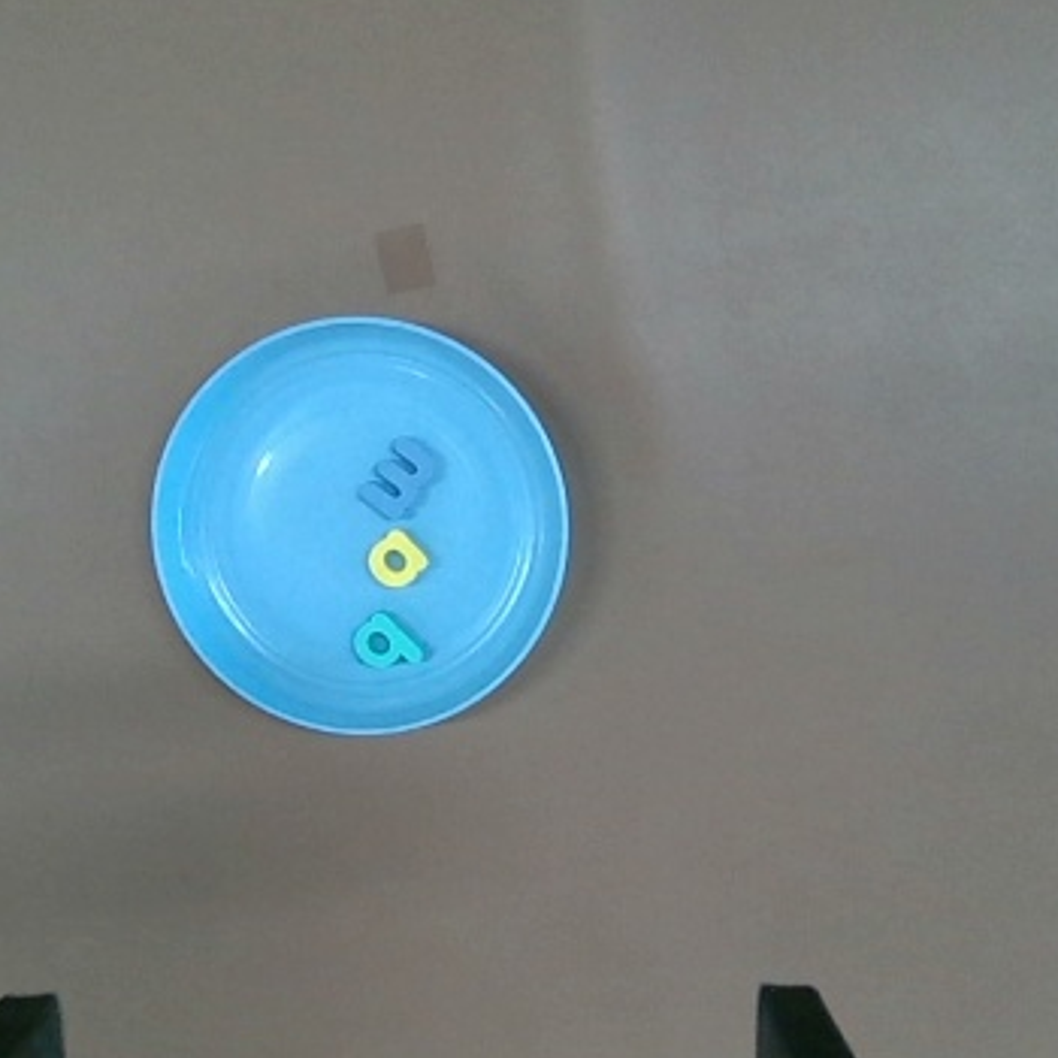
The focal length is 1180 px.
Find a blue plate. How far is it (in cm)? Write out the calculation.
Pixel: (364, 497)
Endpoints: (359, 318), (359, 733)
Apparent span = 733 - 318 = 415 px
True span ≈ 19.9 cm
Distance = focal length × true span / apparent span = 1180 × 19.9 / 415 = 56.6 cm
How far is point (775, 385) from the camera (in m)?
0.564
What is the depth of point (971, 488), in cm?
56.6
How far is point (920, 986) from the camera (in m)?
0.595
